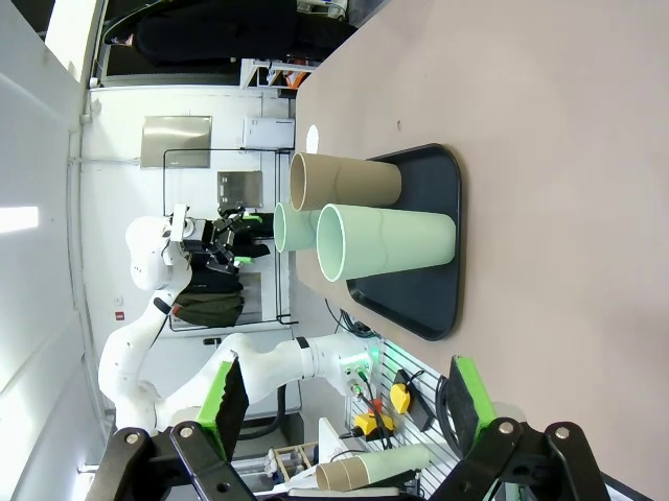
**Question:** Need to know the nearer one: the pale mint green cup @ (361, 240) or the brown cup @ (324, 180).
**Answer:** I'd say the pale mint green cup.

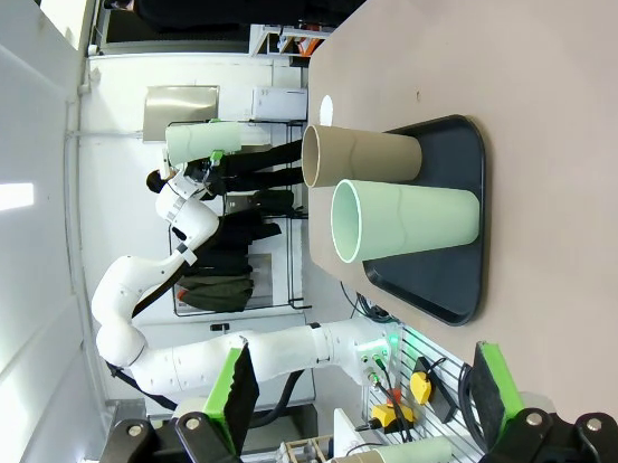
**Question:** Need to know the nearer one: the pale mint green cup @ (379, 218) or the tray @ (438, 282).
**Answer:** I'd say the pale mint green cup.

